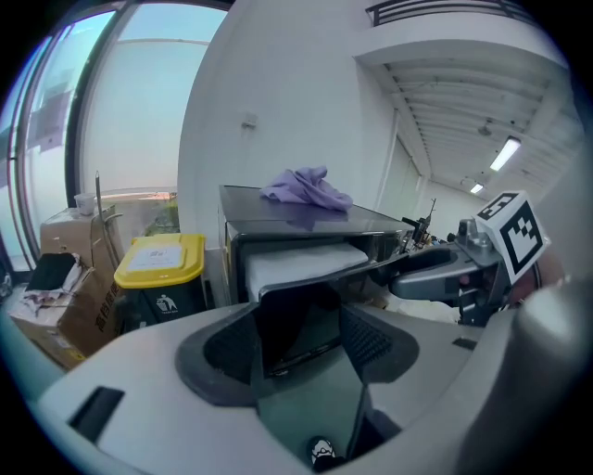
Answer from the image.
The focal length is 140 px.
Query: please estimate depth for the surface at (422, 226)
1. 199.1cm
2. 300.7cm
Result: 2
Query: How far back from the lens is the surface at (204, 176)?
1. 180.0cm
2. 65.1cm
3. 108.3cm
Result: 2
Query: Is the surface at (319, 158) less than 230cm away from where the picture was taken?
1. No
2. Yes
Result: 2
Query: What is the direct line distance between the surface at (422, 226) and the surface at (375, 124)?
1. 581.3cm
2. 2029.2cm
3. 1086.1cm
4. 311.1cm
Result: 4
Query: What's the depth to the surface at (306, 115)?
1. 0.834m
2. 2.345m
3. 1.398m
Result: 1
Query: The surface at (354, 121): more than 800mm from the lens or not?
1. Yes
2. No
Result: 1
